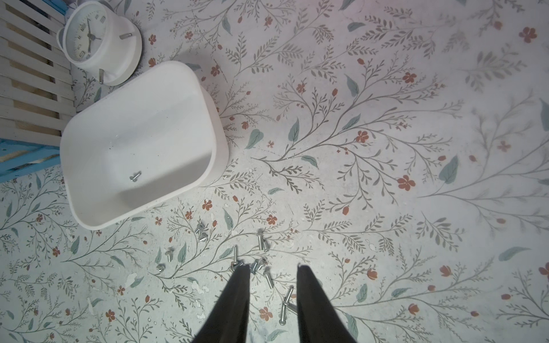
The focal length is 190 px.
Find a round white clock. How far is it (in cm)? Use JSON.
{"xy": [100, 42], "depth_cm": 30.7}
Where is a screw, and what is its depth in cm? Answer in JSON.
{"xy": [283, 312], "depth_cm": 26.6}
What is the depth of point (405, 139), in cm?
24.6
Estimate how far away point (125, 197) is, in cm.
33.9
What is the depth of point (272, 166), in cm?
28.3
